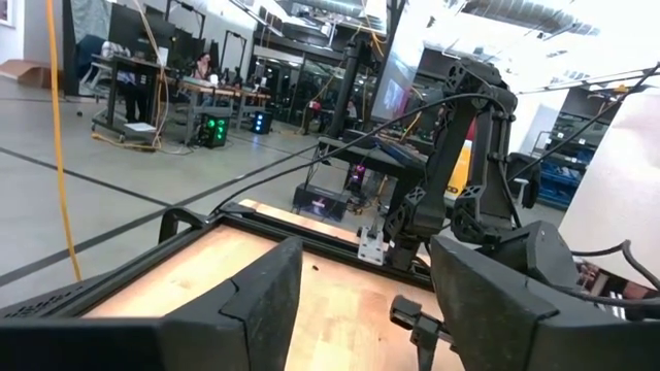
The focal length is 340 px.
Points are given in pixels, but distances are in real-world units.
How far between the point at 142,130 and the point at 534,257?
4.280 meters

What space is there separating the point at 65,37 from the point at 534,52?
20.666ft

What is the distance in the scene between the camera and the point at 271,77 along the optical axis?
5.573 metres

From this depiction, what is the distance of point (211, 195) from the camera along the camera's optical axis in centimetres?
309.7

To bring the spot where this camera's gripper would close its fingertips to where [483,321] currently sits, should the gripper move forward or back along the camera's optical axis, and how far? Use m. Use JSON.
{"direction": "back", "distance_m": 0.035}

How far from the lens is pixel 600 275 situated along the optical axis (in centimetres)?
51.1

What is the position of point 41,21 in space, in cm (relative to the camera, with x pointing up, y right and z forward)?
(225.0, -390.0, 443.8)

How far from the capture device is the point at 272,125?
19.570 ft

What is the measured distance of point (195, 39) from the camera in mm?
4503

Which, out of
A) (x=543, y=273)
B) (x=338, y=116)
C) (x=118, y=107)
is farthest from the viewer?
(x=118, y=107)

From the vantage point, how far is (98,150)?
11.187ft

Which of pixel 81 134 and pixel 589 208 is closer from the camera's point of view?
pixel 589 208

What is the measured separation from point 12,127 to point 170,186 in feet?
6.379

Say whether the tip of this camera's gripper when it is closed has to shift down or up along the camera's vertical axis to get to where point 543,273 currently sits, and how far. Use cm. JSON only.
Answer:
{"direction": "down", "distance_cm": 6.8}

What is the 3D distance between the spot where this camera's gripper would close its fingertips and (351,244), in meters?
0.598

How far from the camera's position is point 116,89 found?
3846mm

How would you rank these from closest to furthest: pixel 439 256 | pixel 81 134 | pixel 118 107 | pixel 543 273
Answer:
1. pixel 439 256
2. pixel 543 273
3. pixel 81 134
4. pixel 118 107

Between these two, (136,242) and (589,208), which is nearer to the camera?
(589,208)

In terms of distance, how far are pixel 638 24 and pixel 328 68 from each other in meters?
3.958

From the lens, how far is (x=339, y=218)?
3.304m

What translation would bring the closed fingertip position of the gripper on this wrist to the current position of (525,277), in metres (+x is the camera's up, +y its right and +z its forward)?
(-0.001, 0.034, -0.034)

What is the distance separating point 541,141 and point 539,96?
25.83 inches

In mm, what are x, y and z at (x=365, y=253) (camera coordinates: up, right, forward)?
(-128, 65, 668)

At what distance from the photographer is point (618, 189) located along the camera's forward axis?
0.455 metres

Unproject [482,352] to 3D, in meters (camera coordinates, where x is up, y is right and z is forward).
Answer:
(-0.038, 0.034, 0.076)

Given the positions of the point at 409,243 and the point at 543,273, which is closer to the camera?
the point at 543,273

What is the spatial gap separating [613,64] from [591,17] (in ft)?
2.366
